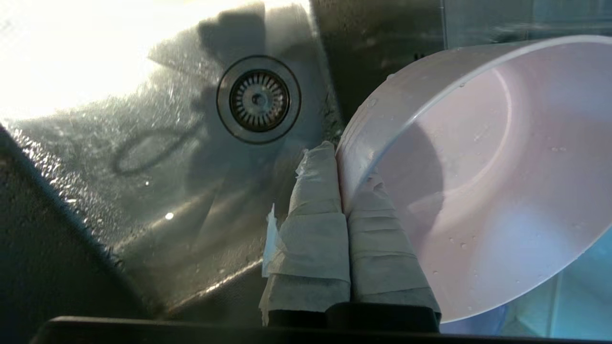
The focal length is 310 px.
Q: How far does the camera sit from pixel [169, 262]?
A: 43.2 cm
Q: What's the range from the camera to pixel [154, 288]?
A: 42.9 cm
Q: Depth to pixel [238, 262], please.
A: 47.8 cm
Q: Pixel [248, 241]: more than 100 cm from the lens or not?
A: No
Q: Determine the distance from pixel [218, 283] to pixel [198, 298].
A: 3.5 cm
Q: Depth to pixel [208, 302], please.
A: 45.7 cm
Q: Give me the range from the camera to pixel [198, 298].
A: 45.3 cm
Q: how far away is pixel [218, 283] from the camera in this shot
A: 46.7 cm
